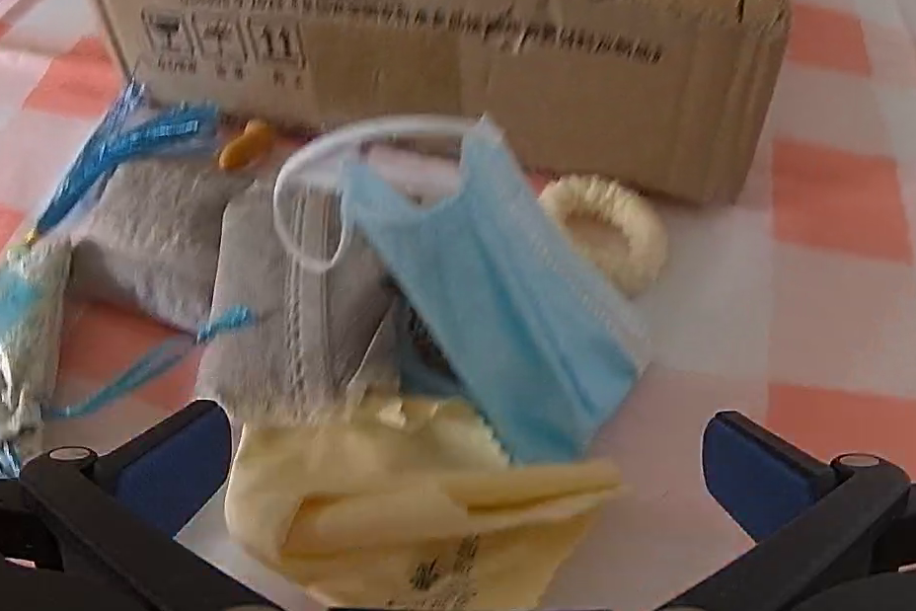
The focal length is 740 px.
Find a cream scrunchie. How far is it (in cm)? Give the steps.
Location: (609, 232)
Endpoints: (564, 177), (661, 274)
Size in the image = √((661 - 564)² + (274 - 177)²) = 137 px
Real size ≈ 4.6 cm
Depth = focal length · real size / size in the image = 740 · 4.6 / 137 = 24.8 cm
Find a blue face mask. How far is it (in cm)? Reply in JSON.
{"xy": [496, 286], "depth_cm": 15.8}
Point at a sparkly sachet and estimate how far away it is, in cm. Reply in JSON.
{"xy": [7, 345], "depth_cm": 19.2}
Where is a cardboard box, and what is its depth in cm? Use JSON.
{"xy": [456, 39], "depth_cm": 22.3}
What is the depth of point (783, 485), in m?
0.10
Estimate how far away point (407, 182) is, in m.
0.26
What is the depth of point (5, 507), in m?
0.07
